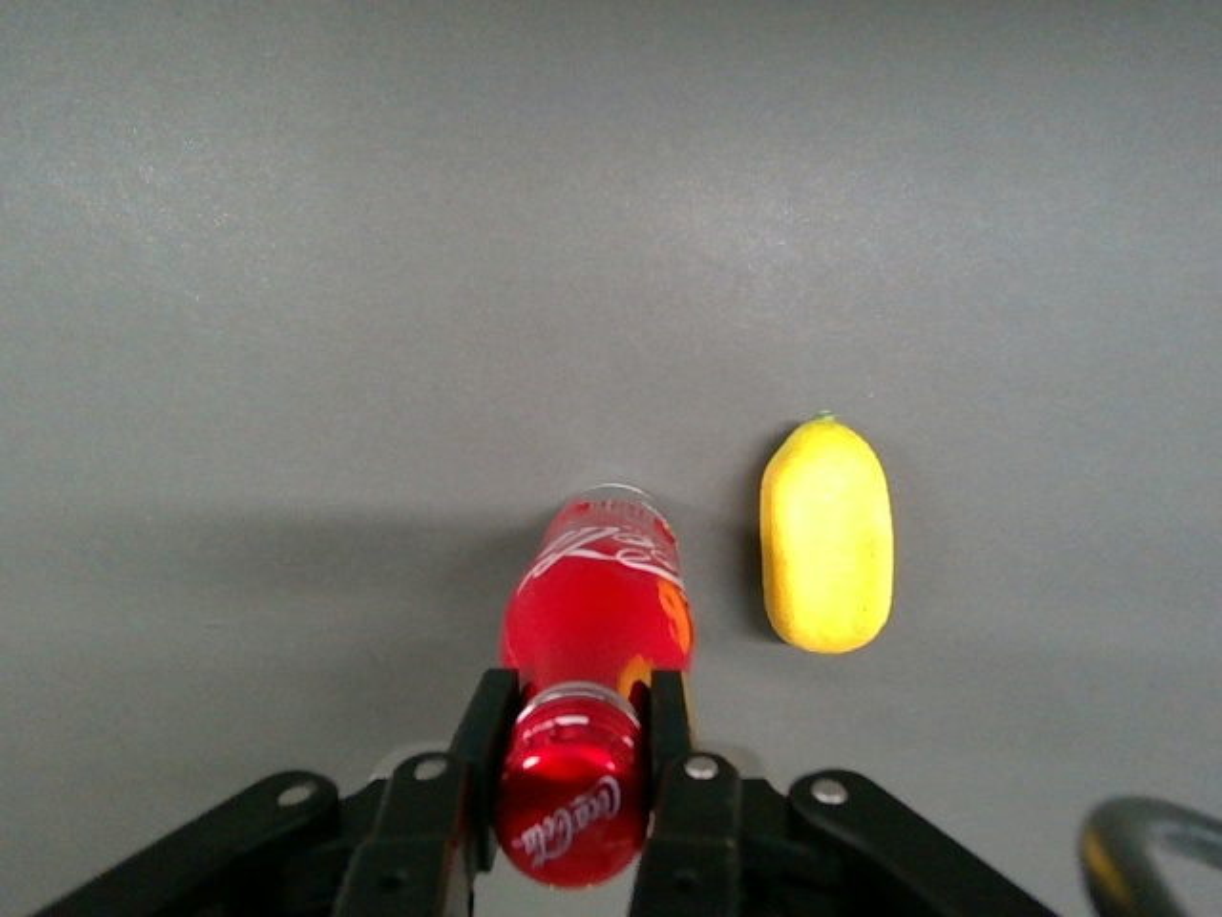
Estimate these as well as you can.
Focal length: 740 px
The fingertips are 0.149 m off the table.
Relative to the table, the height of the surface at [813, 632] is 0.042 m.
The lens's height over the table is 0.297 m.
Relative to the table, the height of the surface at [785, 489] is 0.035 m.
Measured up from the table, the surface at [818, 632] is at 0.043 m.
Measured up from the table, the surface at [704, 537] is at 0.000 m.
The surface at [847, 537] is 0.045 m above the table.
